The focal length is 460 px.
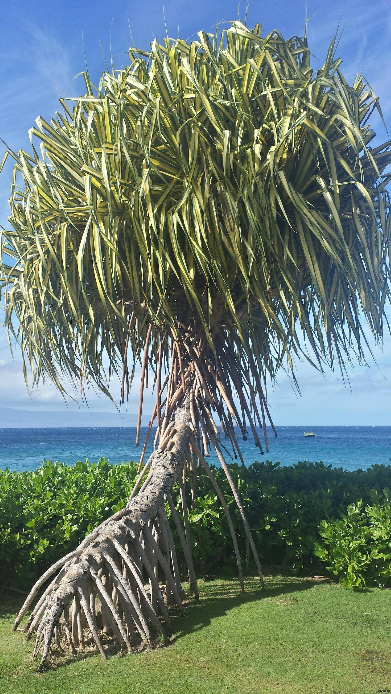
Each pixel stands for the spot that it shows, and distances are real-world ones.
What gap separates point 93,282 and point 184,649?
110 inches

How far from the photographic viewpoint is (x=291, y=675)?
2.37 meters

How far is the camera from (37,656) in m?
2.60

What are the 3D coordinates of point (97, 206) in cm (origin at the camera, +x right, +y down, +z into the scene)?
(-74, -107, 349)

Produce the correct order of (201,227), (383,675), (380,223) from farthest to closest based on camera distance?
(380,223), (201,227), (383,675)

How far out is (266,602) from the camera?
333cm

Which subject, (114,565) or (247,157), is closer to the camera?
(114,565)

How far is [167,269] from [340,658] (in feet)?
8.41

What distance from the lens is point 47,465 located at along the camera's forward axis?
509 cm

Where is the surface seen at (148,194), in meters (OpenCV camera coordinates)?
(-0.31, -1.01, 3.04)

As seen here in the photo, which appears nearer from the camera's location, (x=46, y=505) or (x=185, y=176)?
(x=185, y=176)

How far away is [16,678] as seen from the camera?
2379mm

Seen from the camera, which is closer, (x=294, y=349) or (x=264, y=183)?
(x=264, y=183)

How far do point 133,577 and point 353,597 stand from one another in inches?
69.0

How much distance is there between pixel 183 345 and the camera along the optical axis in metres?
4.12

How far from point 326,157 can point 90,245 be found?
199cm

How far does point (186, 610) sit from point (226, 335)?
7.69ft

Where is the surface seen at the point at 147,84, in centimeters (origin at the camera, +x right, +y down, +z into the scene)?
(-36, -196, 342)

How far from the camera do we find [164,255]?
130 inches

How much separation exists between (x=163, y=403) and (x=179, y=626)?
1.85 meters

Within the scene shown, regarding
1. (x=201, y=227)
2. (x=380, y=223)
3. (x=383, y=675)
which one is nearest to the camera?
(x=383, y=675)

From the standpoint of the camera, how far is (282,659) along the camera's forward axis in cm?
252

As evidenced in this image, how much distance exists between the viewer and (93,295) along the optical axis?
13.6 ft
